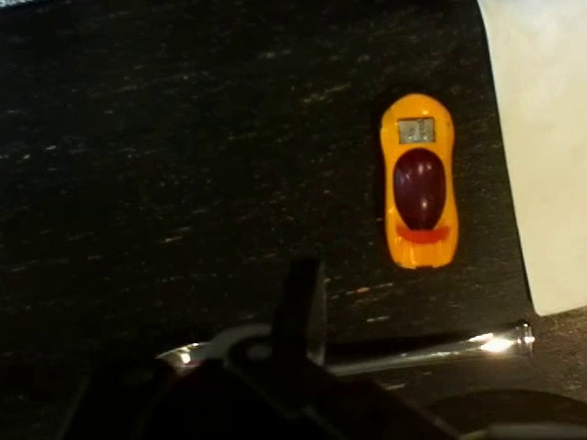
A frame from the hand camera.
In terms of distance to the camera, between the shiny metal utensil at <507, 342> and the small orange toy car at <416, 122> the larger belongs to the shiny metal utensil.
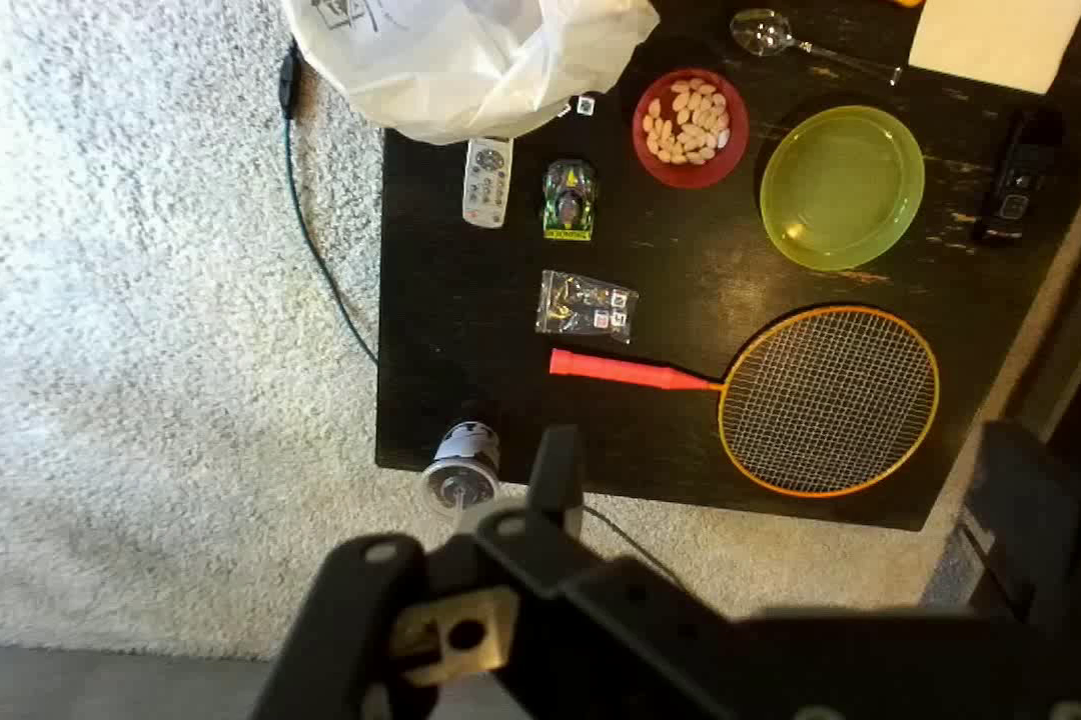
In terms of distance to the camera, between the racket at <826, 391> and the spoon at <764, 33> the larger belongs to the racket.
